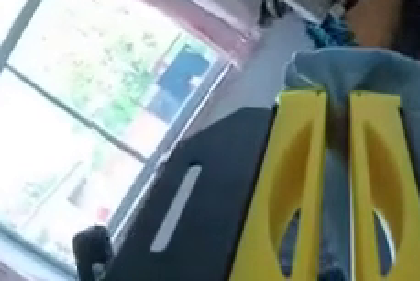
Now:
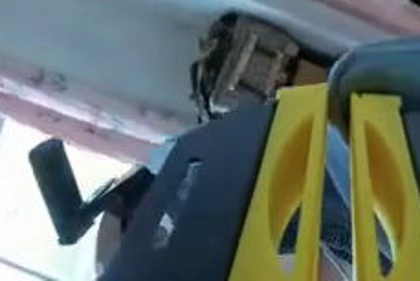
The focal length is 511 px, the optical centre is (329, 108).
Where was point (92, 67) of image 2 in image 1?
out of view
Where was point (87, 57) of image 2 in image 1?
out of view
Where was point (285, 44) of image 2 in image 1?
out of view
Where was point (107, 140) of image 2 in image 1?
out of view
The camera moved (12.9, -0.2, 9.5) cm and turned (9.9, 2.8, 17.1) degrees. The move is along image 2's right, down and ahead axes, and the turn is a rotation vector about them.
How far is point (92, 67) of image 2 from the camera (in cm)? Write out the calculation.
Match in image 1: out of view, so can't triangulate
Estimated depth ≈ 321.2 cm
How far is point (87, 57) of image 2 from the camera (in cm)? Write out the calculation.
Match in image 1: out of view, so can't triangulate
Estimated depth ≈ 320.4 cm
